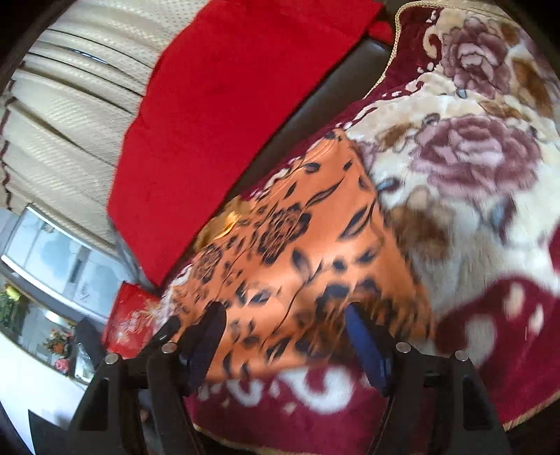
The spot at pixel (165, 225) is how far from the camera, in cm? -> 64.5cm
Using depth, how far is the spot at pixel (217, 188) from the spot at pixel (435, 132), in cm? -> 46.8cm
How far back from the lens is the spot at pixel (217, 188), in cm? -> 50.0cm
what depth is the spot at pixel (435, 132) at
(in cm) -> 16.0cm
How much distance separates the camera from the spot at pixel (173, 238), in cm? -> 65.4cm
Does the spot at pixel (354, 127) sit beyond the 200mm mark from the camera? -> yep
